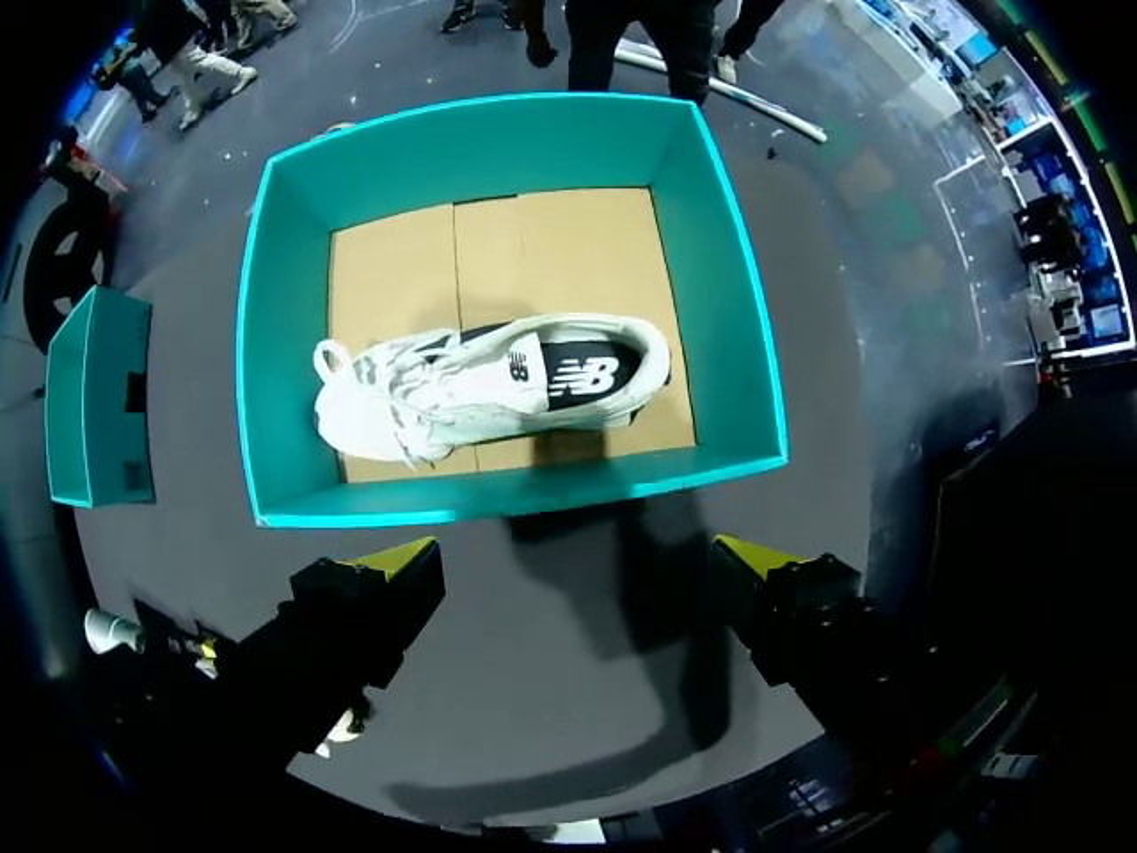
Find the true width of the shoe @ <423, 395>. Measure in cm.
Around 7.4 centimetres.
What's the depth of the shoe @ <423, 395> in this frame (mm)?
Around 251 millimetres.
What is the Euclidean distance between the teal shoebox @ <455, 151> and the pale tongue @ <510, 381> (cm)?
Around 21.5 centimetres.
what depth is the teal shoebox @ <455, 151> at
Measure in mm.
Around 259 millimetres.
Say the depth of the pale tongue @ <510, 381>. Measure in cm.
Around 24.2 centimetres.
